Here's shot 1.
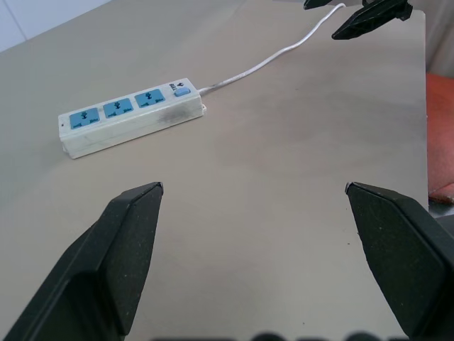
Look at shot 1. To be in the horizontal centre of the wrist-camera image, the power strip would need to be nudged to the right.
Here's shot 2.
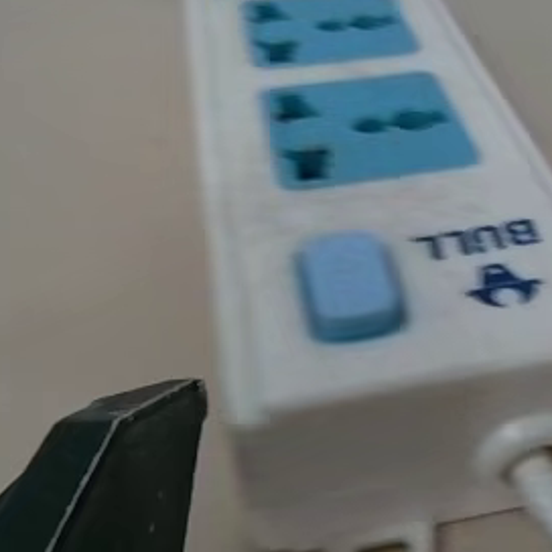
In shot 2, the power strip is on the right.
